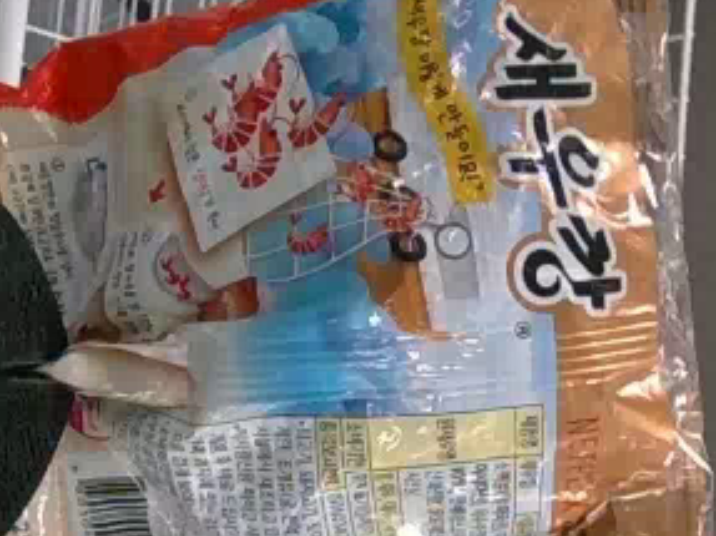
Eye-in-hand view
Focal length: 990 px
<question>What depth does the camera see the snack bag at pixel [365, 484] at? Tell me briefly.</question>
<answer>Roughly 6.8 inches.</answer>
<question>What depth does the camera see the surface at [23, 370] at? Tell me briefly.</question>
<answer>Roughly 6.3 inches.</answer>
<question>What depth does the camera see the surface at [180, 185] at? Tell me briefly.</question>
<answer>Roughly 7.4 inches.</answer>
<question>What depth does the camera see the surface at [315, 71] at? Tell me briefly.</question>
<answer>Roughly 7.2 inches.</answer>
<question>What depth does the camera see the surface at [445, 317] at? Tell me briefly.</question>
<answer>Roughly 6.5 inches.</answer>
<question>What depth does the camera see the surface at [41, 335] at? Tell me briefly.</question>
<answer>Roughly 6.6 inches.</answer>
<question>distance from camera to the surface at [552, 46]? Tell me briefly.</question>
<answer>Approximately 6.9 inches.</answer>
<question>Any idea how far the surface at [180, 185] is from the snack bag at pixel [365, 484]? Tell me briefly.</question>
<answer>Roughly 2.6 inches in a straight line.</answer>
